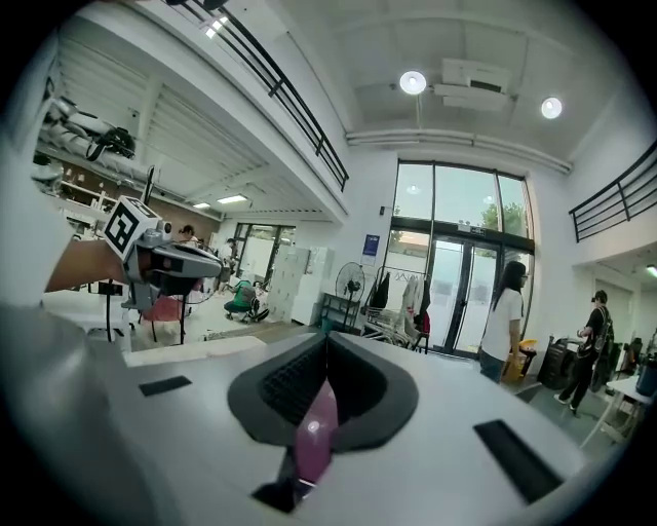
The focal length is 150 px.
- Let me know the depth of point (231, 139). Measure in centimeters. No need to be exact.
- Its depth is about 165 cm.
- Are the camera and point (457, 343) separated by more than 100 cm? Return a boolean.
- true
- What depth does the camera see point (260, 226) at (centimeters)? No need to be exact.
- Approximately 523 cm.
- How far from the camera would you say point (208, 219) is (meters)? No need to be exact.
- About 5.00 m.
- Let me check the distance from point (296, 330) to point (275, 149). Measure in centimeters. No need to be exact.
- approx 303 cm
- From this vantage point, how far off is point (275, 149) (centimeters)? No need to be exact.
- Somewhere near 164 cm.
